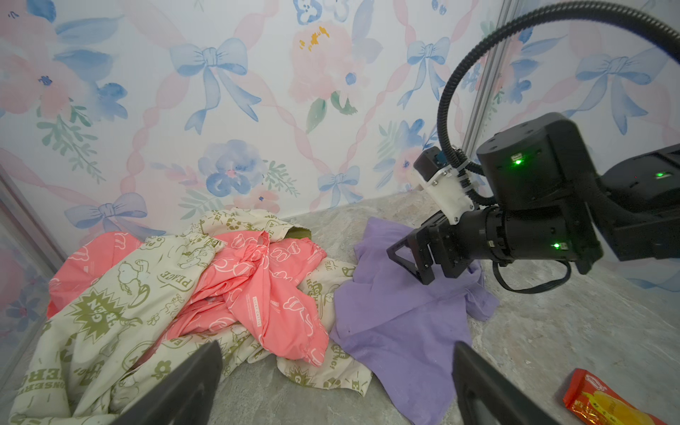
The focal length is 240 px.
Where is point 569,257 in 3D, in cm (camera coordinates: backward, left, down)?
(-21.4, -21.2, 3.3)

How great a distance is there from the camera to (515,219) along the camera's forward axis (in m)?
0.238

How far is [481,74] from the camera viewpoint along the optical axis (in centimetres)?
76.1

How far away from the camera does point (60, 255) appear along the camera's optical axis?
1.709ft

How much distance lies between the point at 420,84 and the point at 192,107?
0.605 metres

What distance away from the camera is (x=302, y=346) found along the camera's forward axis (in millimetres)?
326

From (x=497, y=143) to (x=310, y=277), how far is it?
1.159ft

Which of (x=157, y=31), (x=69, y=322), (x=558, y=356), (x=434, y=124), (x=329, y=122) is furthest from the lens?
(x=434, y=124)

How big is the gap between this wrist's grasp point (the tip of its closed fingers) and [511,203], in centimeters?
22.0

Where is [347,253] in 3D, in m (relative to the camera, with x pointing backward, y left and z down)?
(-0.574, -0.030, 0.080)

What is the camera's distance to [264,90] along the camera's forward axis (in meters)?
0.548

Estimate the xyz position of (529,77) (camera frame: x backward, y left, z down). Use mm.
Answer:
(-674, -554, -373)

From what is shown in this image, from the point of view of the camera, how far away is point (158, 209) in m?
0.570

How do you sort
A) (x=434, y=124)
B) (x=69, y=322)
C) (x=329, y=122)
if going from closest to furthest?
(x=69, y=322) < (x=329, y=122) < (x=434, y=124)

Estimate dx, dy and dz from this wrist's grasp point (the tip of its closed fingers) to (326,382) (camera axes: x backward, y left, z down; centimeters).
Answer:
(-24.8, 1.1, 17.1)

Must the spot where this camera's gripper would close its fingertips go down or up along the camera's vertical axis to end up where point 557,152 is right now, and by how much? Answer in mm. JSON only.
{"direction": "up", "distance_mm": 101}

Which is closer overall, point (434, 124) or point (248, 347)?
point (248, 347)

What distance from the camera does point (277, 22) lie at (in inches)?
19.69

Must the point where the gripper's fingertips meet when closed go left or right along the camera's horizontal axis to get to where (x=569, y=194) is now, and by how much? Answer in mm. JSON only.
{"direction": "right", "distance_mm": 201}

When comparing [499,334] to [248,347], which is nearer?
[248,347]

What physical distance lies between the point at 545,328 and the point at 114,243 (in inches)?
32.84

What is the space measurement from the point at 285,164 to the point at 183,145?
0.774ft

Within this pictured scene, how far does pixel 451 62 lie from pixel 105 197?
3.109 ft

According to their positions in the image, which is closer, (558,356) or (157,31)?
(558,356)

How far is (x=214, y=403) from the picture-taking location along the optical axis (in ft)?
1.060

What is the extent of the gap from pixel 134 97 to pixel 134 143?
8.5cm

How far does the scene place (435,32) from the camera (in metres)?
0.642
